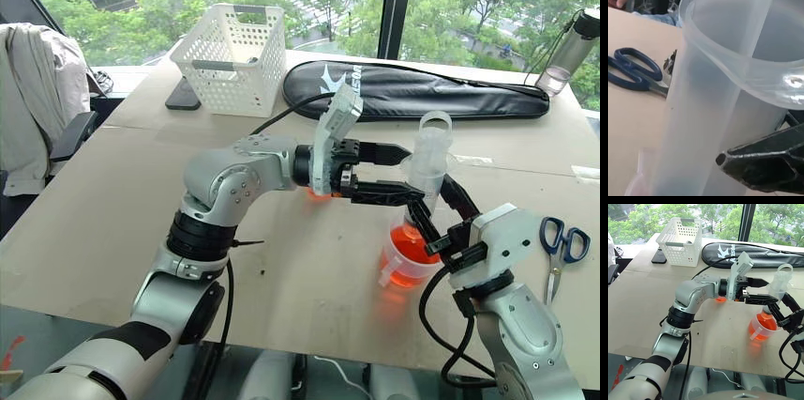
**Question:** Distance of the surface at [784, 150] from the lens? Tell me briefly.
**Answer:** Looks like 10.3 cm.

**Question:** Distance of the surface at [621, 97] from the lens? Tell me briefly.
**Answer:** Looks like 38.9 cm.

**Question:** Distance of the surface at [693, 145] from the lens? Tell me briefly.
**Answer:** Looks like 11.8 cm.

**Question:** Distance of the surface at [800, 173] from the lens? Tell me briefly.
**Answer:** Looks like 11.0 cm.

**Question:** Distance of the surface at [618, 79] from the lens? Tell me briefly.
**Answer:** Looks like 40.3 cm.

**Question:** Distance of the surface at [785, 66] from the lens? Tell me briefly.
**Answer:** Looks like 10.0 cm.

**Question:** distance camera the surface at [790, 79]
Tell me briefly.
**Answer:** Close to 9.8 cm.

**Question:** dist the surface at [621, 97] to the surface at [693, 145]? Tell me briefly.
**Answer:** Straight line: 28.6 cm.

